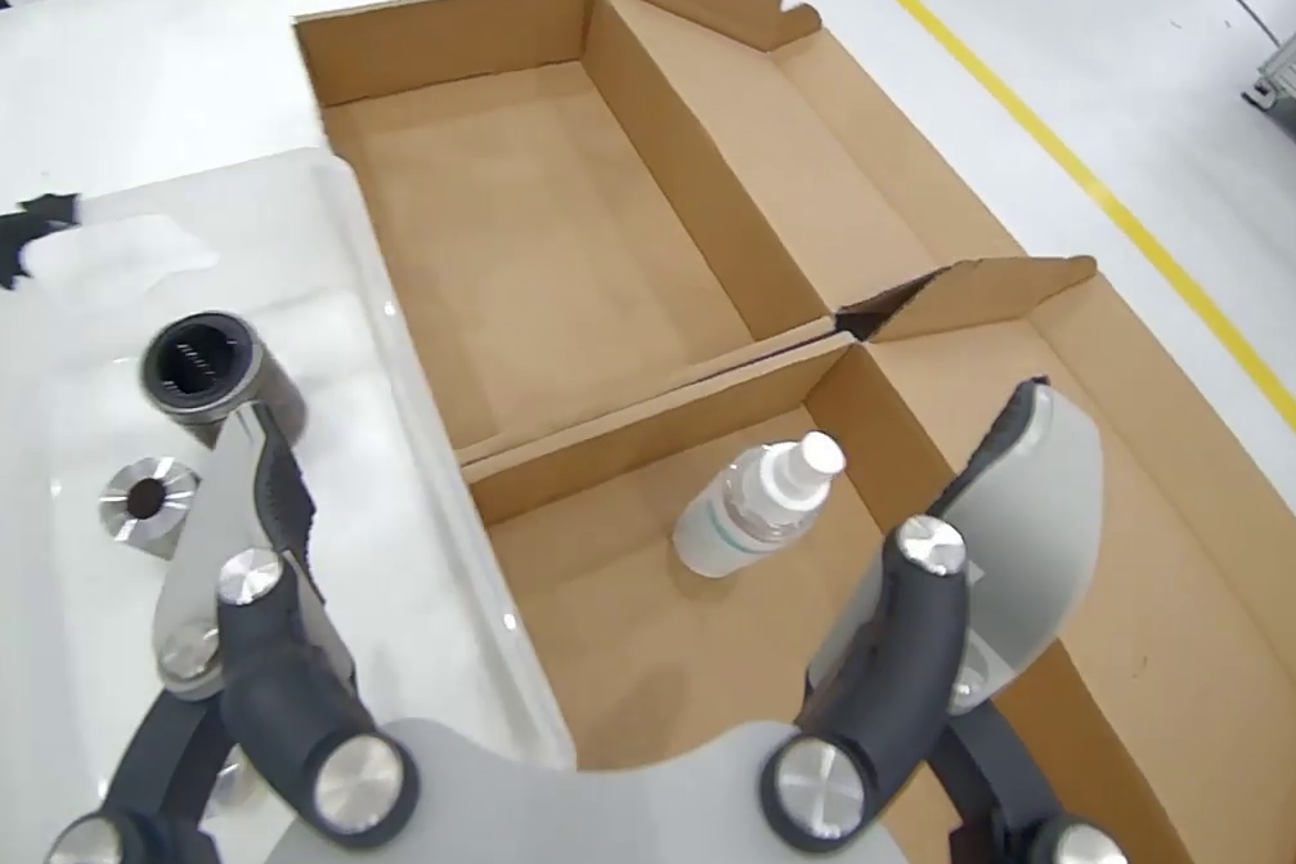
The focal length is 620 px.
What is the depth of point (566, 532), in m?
0.315
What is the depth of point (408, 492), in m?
0.314
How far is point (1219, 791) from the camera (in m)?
0.245
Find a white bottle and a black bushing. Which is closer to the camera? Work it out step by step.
White bottle: at (750, 506), depth ≈ 22.8 cm
Black bushing: at (198, 370), depth ≈ 27.7 cm
Compare the depths: 22.8 < 27.7
Closer: white bottle
